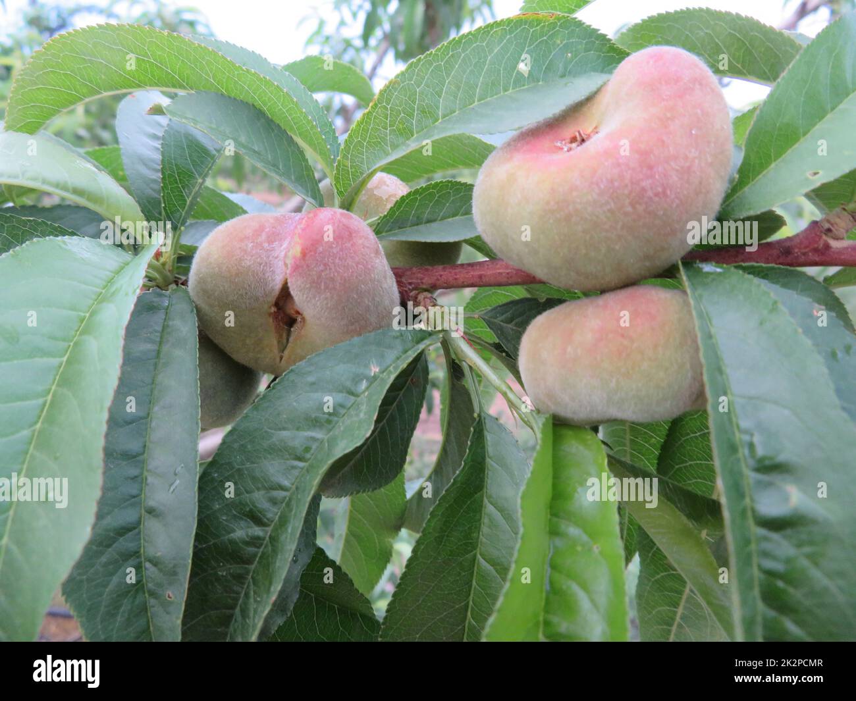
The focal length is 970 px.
Let me know the length of the small unripe peach at (611, 177). (Unit: centimetres) Roughly is fine.
=> around 5 cm
What's the 3D distance the dark green leaf at (145, 483) to the small unripe peach at (611, 177) (centimetres)? Roughly is fine.
=> Roughly 11 cm in a straight line.
Give me the range from the camera to the small unripe peach at (611, 177). (Unit: centimetres) Roughly is fine.
=> 19 cm or so.
